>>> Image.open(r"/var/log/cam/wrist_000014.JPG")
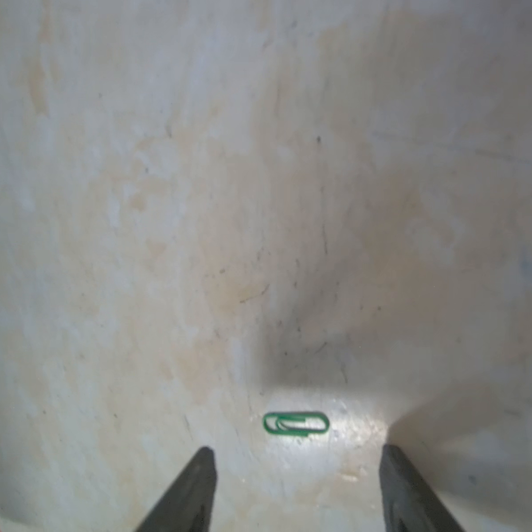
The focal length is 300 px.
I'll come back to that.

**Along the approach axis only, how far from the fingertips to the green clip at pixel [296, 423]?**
12 millimeters

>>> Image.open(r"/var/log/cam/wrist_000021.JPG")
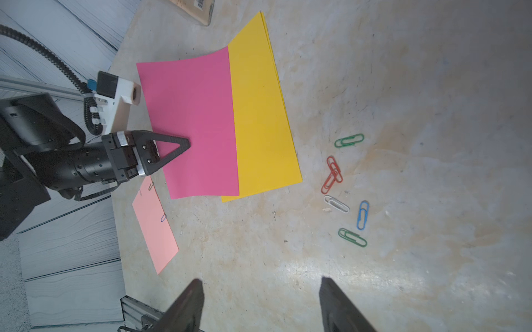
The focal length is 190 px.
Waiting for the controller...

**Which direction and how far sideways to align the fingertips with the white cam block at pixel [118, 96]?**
Left: 204 millimeters

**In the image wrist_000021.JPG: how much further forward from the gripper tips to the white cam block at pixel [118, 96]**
215 millimeters

